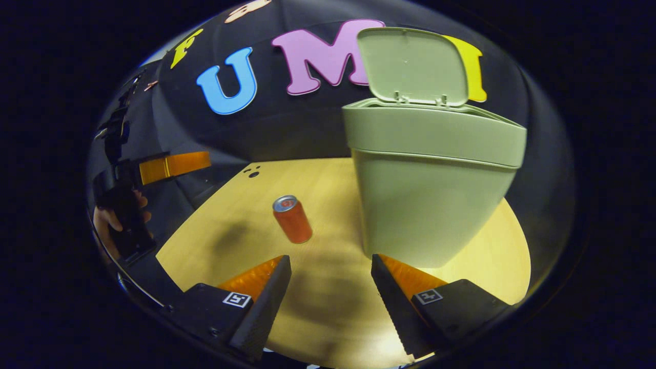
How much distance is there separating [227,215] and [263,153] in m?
0.392

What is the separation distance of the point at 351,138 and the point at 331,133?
0.459m

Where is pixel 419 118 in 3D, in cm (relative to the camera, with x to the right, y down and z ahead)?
(6.9, -6.1, 9.9)

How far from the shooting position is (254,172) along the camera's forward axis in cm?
75.5

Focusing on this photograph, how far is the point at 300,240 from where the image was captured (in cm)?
35.3

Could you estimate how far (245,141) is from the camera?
0.680m

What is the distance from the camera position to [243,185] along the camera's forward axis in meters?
0.671

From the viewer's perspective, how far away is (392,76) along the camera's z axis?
0.685 ft

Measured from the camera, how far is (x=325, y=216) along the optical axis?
424mm

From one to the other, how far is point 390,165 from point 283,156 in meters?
0.655

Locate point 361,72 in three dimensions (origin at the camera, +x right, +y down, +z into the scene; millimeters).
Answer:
(97, -380, 350)

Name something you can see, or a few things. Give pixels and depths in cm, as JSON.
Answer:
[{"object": "wooden desktop", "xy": [328, 179], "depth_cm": 57.6}, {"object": "orange pop can", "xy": [291, 219], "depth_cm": 31.3}, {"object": "pale green bin", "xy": [430, 189], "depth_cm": 13.6}]

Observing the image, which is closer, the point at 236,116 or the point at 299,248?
the point at 299,248

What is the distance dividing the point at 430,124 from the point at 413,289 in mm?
132

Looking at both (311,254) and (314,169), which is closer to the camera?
(311,254)

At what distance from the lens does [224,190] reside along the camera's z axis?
672 millimetres

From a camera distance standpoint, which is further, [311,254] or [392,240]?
[311,254]

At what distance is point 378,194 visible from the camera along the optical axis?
0.566 feet
